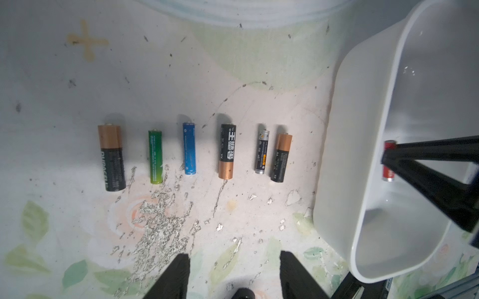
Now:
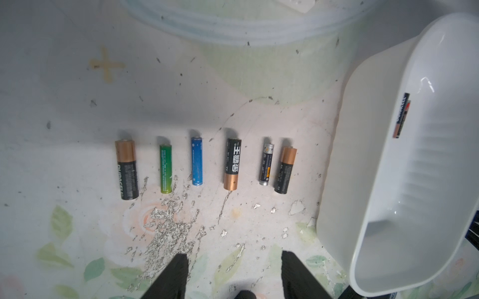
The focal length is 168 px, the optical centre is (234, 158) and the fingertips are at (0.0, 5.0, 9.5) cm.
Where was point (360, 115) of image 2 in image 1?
[353, 100]
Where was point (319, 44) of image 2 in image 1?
[310, 30]
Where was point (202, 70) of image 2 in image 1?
[194, 52]
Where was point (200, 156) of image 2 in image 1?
[193, 143]
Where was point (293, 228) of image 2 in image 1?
[290, 219]
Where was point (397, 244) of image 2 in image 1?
[391, 231]
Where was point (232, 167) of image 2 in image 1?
[227, 154]
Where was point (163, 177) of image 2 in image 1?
[153, 165]
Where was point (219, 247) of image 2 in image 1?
[215, 242]
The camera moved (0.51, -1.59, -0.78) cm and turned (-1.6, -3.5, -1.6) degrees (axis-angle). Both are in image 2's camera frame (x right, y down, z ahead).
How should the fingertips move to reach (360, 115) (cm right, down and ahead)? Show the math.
Match in image 1: (353, 100)
Lens distortion: small
With the camera's turn undone = (353, 100) rotated by (1.6, 3.5, 1.6) degrees = (372, 95)
Disparity in y = 95 - 115 = -20 px
Pixels from centre = 95 - 158 = -63 px
Depth = (focal length * move down - pixels from centre * move ahead) / disparity = (168 * (-1.59) - (-63) * (-0.78)) / (-20) = (-267.12 - 49.14) / (-20) = -316.26 / (-20) = 15.8 cm
Right of the camera ≈ 11.9 cm
Down from the camera ≈ -3.8 cm
From the fingertips = (right, down, depth) - fingertips = (11.9, -3.8, 15.8) - (0.0, 5.0, 9.5) = (11.9, -8.8, 6.3) cm
Is that point where the fingertips would close? no
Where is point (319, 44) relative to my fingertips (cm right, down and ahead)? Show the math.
Match in image 1: (310, 30)
Lens distortion: small
With the camera's turn undone = (310, 30) rotated by (1.6, 3.5, 1.6) degrees = (328, 21)
Disparity in y = 21 - 44 = -23 px
Pixels from centre = 21 - 158 = -137 px
Depth = (focal length * move down - pixels from centre * move ahead) / disparity = (168 * (-1.59) - (-137) * (-0.78)) / (-23) = (-267.12 - 106.86) / (-23) = -373.98 / (-23) = 16.3 cm
Right of the camera ≈ 8.2 cm
Down from the camera ≈ -10.4 cm
From the fingertips = (right, down, depth) - fingertips = (8.2, -10.4, 16.3) - (0.0, 5.0, 9.5) = (8.2, -15.4, 6.8) cm
Is that point where the fingertips would close? no
